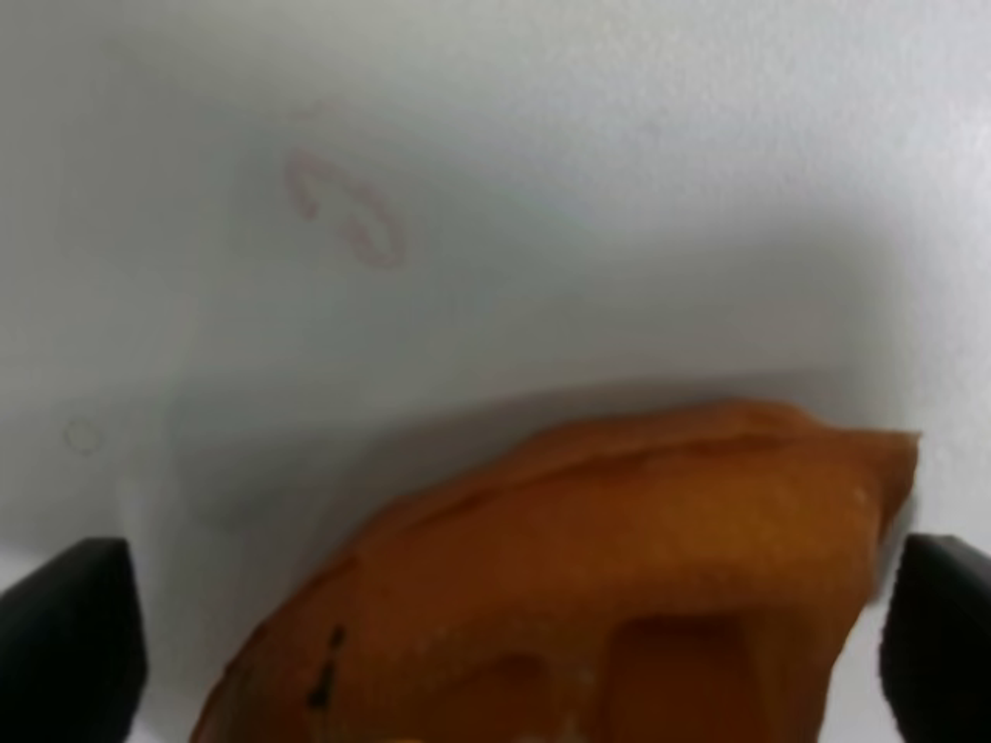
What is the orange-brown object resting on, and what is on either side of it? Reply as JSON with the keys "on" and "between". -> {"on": "pale grey-white surface", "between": "two dark gripper tips"}
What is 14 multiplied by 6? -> 14 multiplied by 6 is 84.
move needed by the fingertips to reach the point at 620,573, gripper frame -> Go 0.01 m right, 0.02 m up and 0.02 m back.
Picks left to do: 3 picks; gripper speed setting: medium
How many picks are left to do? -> There are 3 picks left to do.
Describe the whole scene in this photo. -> A shiny orange-brown object with a creased edge lies on a pale grey-white surface, partly cut off by the bottom of the view. Dark gripper tips show at the lower left and right. The surface also has a faint reddish mark and soft shadows.
